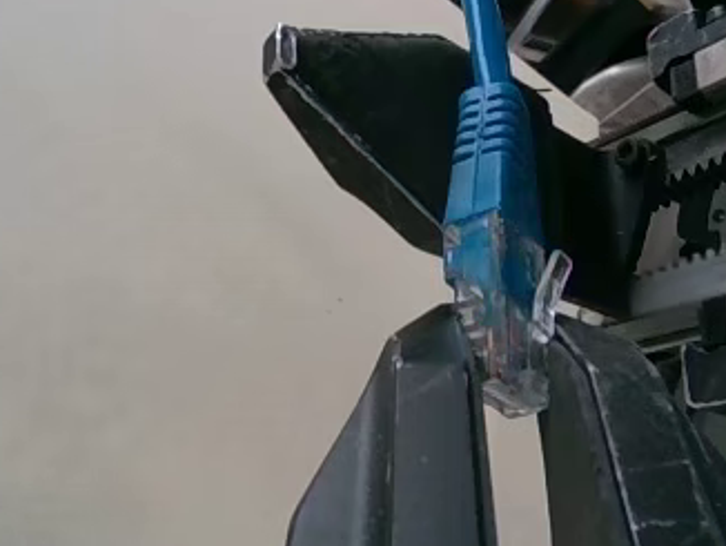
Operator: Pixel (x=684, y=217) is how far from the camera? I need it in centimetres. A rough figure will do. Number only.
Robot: 14
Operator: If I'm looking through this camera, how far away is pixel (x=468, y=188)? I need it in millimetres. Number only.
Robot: 100
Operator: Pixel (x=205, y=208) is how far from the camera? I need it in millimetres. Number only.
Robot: 257
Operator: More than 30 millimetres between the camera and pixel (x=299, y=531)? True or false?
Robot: true
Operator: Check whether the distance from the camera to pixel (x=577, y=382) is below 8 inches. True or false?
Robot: true
